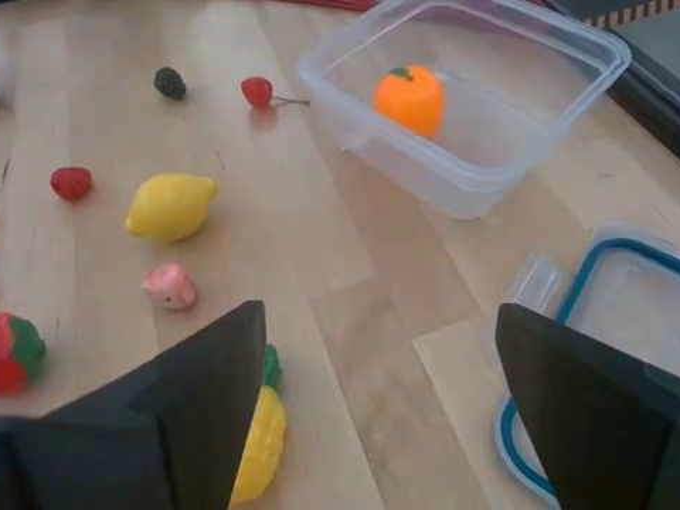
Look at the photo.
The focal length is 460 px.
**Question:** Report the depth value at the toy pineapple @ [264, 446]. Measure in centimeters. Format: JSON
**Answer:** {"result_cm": 20.8}

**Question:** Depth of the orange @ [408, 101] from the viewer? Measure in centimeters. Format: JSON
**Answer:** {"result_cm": 31.7}

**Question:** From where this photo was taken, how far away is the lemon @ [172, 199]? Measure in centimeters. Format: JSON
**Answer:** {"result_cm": 29.0}

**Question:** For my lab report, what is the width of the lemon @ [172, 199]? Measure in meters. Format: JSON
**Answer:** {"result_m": 0.046}

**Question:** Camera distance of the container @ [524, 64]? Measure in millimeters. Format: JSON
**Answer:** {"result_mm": 405}

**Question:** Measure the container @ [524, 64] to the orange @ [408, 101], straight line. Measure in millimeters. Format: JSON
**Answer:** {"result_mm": 158}

